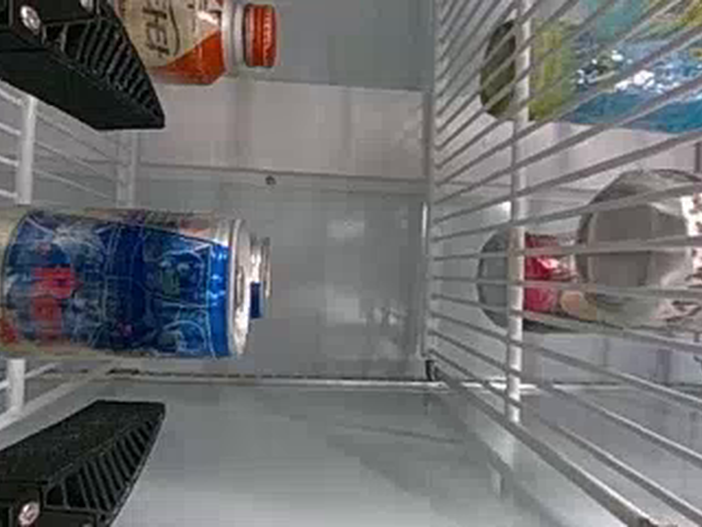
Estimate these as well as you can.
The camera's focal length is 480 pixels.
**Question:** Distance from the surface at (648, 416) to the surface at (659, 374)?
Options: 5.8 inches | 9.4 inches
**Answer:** 5.8 inches

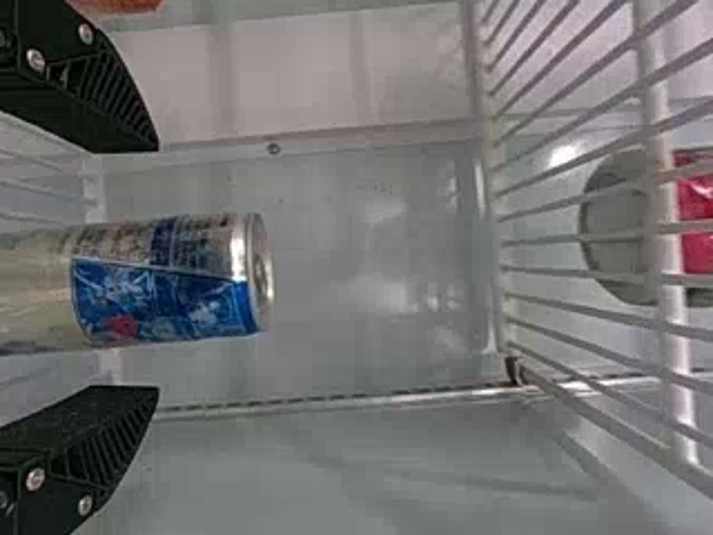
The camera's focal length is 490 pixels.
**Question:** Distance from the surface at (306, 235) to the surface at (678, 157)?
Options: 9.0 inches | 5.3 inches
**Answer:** 9.0 inches

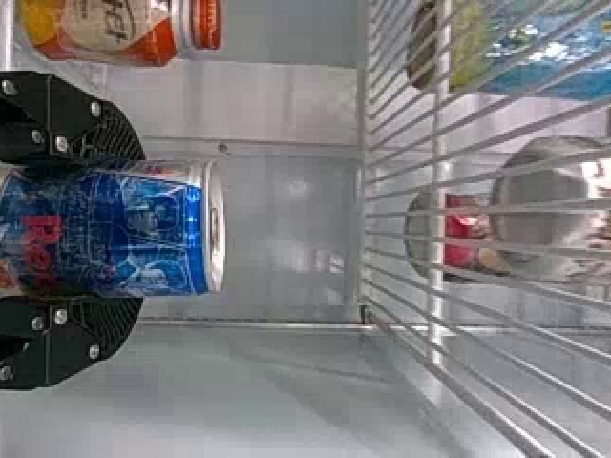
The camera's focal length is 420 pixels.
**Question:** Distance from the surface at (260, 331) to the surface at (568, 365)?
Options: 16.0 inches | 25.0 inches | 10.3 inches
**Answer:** 10.3 inches

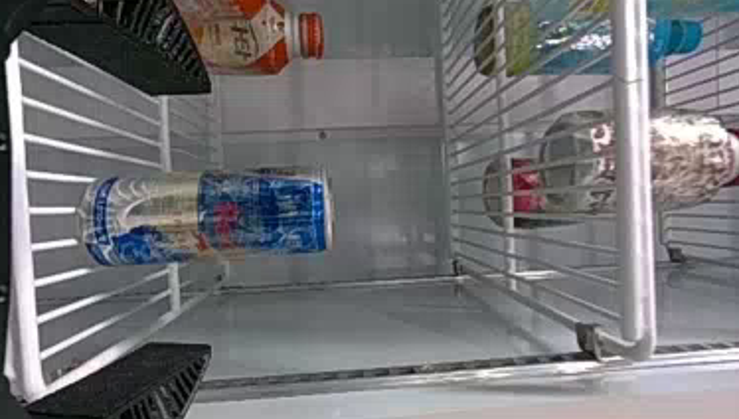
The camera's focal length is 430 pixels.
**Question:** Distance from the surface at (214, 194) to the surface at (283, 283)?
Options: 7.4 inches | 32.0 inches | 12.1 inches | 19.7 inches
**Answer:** 12.1 inches

